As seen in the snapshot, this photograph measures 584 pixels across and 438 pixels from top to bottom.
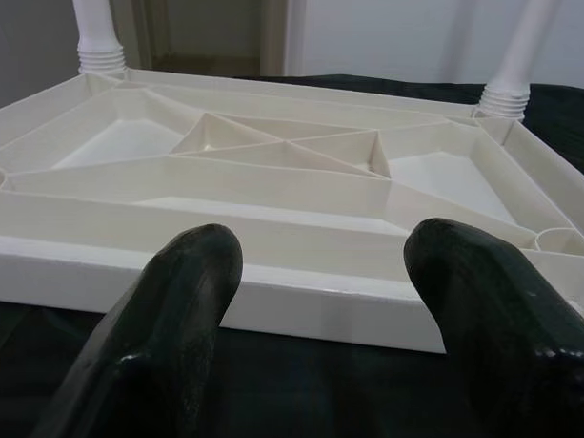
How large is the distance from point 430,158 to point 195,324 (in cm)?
32.5

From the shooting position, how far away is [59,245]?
0.600ft

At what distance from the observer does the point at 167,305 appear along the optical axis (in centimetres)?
6.3

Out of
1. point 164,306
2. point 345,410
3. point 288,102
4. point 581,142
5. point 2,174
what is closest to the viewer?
point 164,306

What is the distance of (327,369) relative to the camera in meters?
0.18

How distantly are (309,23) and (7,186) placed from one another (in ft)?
1.37

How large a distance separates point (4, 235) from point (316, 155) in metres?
0.18

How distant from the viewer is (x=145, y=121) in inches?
13.96

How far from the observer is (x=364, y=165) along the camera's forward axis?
312 millimetres

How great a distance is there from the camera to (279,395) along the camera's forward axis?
0.17m

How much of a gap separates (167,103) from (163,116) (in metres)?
0.01

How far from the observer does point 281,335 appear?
189 millimetres

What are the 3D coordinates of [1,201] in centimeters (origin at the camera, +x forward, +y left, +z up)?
(17.6, 13.3, 0.8)

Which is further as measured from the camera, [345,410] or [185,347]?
[345,410]

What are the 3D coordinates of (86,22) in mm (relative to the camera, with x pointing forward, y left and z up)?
(326, 174, 166)

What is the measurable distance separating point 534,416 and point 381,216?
0.20m

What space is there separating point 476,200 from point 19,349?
28.8 centimetres

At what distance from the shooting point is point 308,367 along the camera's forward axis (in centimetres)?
17.7

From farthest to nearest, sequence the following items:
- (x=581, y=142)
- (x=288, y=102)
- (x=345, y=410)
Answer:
(x=581, y=142)
(x=288, y=102)
(x=345, y=410)

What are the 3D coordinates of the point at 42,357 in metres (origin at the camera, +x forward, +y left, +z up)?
(0.167, 0.108, -0.060)

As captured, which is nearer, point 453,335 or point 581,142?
point 453,335

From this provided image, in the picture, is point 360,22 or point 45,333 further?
point 360,22

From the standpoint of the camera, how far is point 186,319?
0.210 feet
